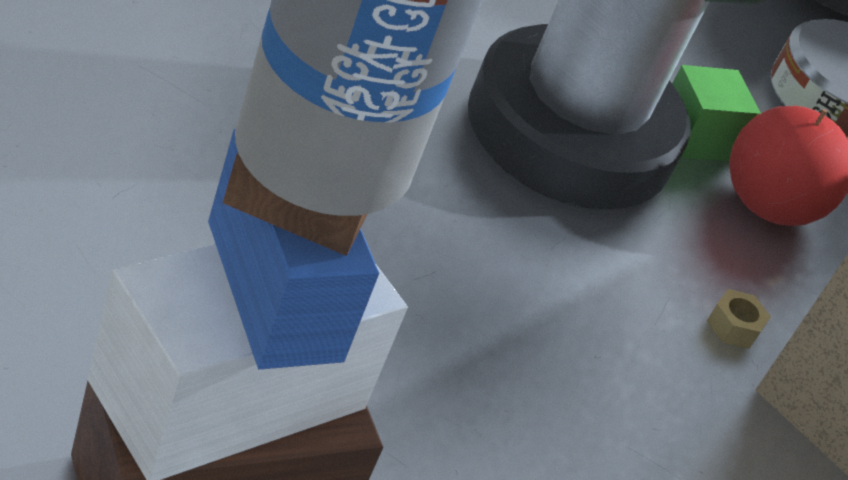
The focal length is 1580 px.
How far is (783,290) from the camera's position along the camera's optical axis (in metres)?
0.840

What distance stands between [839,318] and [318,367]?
27.8 cm

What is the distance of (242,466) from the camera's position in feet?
1.923

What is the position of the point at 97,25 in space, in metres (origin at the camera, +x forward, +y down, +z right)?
(0.829, -0.113, -0.171)

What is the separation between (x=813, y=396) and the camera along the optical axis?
75.6 cm

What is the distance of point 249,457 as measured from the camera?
58.7cm

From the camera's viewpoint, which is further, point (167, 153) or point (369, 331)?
point (167, 153)

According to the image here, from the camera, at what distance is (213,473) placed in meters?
0.583

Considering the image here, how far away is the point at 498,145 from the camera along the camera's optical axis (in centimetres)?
83.4

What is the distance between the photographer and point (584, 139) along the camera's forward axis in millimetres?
824

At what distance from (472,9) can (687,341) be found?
14.70 inches

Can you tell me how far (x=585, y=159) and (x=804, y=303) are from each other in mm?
142

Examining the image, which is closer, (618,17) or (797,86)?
(618,17)

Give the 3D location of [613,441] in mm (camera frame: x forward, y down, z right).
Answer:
(728, 93, 87)

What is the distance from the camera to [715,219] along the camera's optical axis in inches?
34.09

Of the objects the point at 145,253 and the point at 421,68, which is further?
the point at 145,253

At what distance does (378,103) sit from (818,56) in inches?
21.63
